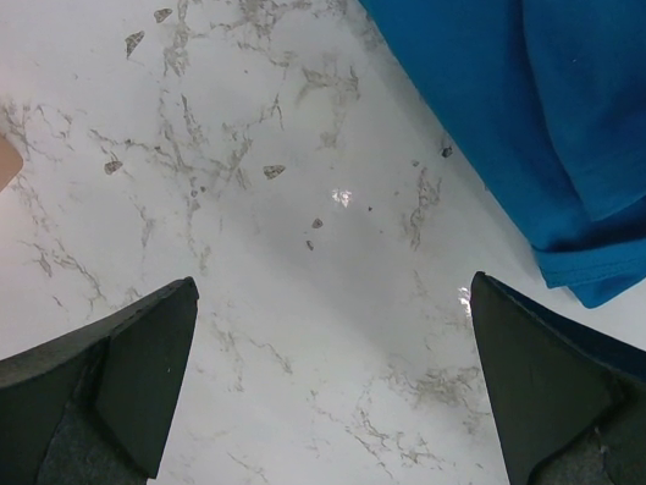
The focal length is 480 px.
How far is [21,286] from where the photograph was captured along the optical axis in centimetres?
27.6

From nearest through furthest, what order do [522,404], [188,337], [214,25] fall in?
1. [522,404]
2. [188,337]
3. [214,25]

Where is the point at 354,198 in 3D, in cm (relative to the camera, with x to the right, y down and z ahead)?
(1.6, -2.2, 23.4)

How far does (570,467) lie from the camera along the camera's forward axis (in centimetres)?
8.6

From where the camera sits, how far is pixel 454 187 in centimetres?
22.5

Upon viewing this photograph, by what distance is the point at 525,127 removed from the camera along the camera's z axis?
201 millimetres

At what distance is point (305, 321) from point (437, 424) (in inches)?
3.57

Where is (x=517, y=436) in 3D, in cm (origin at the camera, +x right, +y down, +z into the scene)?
(4.5, 4.5, 11.1)

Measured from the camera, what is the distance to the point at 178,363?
0.440 ft

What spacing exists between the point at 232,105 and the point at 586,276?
18.1 centimetres

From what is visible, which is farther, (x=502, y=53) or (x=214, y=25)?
(x=214, y=25)

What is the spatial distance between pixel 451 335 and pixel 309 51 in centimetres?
15.6

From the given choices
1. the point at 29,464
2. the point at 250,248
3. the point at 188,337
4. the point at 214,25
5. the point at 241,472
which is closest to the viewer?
the point at 29,464

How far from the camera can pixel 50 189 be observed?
0.845 feet

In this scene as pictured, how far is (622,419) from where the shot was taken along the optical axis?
0.230 ft

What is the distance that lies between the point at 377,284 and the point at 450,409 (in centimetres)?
8.0

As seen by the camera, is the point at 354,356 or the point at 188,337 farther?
the point at 354,356

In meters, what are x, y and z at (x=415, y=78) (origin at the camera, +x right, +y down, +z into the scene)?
(0.041, -0.073, 0.210)

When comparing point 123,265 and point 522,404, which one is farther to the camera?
point 123,265

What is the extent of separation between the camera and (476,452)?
0.26 metres

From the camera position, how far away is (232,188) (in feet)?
0.79

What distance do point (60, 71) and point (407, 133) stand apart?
0.577 feet

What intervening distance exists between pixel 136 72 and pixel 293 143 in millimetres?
86
